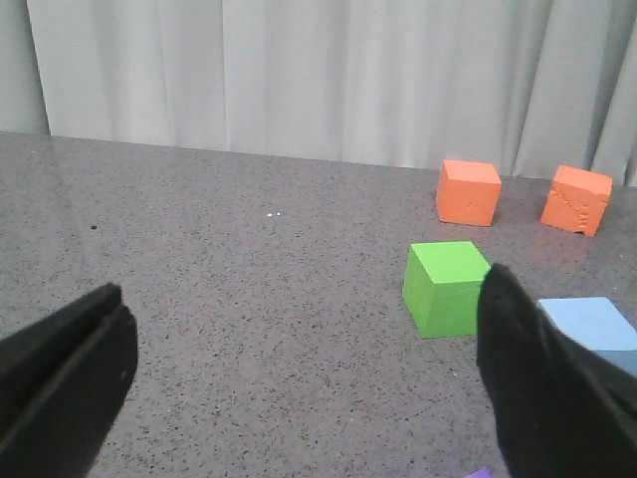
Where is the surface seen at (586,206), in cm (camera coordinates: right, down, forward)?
(31.9, -1.2, 58.6)

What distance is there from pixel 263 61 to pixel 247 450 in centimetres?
52.4

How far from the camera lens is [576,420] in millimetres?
71

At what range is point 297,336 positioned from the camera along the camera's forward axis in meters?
0.429

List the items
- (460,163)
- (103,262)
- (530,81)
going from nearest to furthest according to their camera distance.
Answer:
(103,262) < (460,163) < (530,81)

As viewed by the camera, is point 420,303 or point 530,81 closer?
point 420,303

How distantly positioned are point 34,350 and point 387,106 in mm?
686

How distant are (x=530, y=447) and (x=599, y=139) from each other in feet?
2.409

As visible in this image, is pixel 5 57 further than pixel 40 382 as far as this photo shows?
Yes

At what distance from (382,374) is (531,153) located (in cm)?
46.8

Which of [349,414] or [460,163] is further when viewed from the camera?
[460,163]

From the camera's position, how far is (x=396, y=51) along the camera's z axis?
0.676m

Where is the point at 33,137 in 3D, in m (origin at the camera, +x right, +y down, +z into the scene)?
(-0.450, -0.124, 0.774)

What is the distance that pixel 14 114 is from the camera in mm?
780

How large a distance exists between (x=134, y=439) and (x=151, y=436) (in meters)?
0.011

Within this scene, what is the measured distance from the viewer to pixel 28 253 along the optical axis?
1.681 feet

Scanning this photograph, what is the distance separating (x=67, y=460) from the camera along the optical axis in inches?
2.93

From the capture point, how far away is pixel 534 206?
66.2 cm

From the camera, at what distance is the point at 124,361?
91mm

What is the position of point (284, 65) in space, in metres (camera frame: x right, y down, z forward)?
(-0.050, -0.216, 0.696)

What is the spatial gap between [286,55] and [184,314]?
0.405m

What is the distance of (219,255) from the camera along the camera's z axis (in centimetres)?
52.6

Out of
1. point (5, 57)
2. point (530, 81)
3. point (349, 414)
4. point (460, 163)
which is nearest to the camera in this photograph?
point (349, 414)
